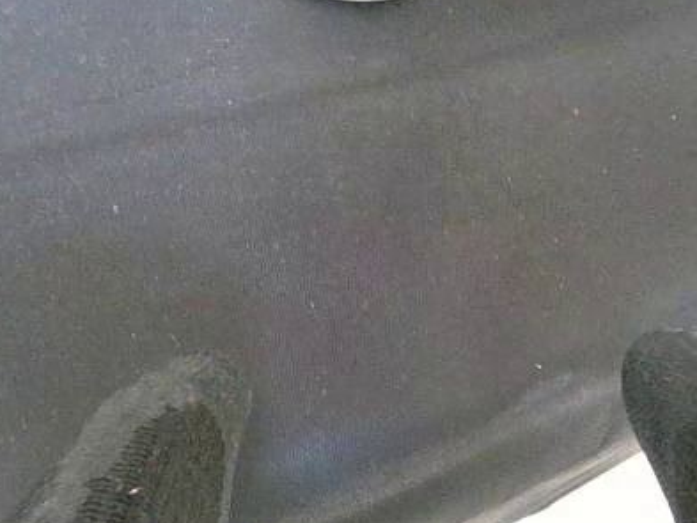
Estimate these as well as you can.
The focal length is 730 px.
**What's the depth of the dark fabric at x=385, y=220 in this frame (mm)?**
182 millimetres

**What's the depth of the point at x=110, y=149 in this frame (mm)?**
171 millimetres

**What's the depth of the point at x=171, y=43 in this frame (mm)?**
189 millimetres

